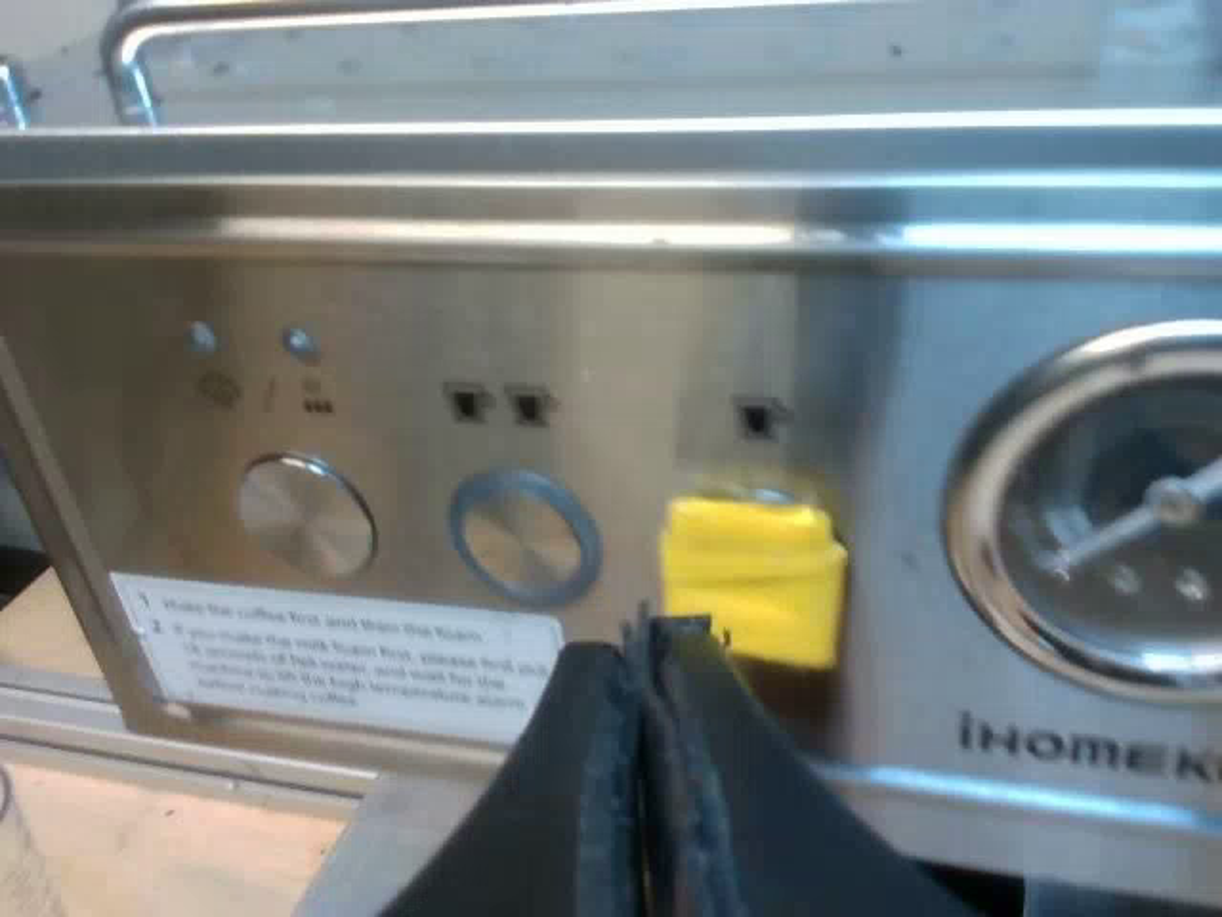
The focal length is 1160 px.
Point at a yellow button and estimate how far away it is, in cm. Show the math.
Pixel: (751, 574)
Edge pixels: (660, 574), (845, 591)
Size in the image = sqrt((845 - 660)^2 + (591 - 574)^2) = 186 px
Actual size ≈ 2.1 cm
Depth = focal length * actual size / size in the image = 1160 * 2.1 / 186 = 13.1 cm
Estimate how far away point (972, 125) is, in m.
0.112
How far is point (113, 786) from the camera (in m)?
0.510
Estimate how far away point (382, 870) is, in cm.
38.5
